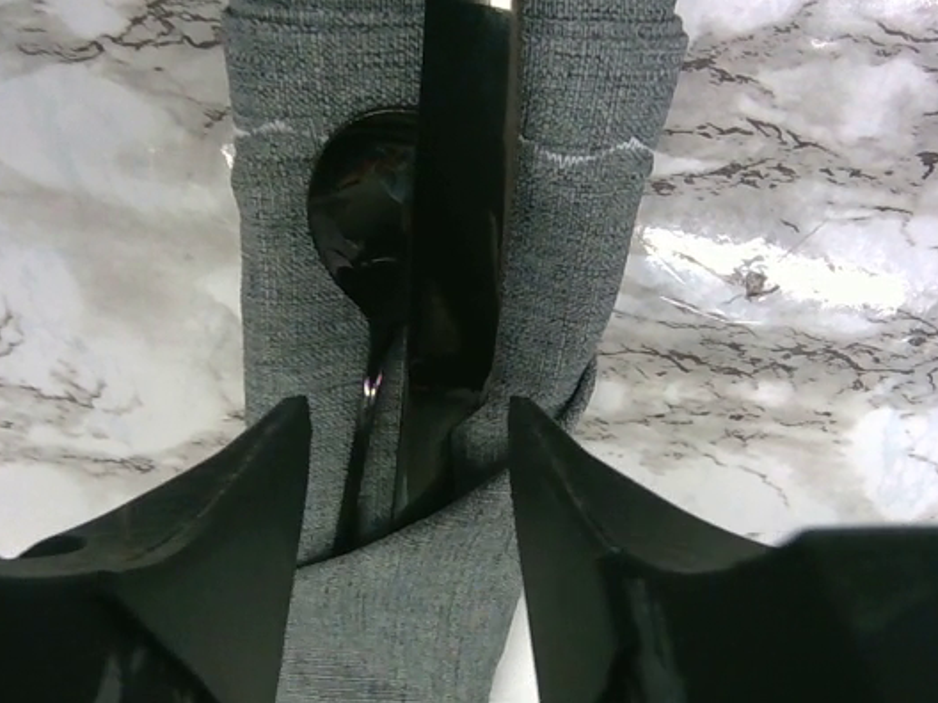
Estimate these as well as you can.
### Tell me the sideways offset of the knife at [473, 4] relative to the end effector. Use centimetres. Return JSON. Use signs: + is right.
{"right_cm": 1.1}

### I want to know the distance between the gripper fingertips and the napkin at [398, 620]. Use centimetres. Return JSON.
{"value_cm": 8.2}

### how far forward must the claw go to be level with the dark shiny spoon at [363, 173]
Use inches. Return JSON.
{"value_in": 0.9}

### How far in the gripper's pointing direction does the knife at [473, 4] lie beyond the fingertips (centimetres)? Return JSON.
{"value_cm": 1.7}

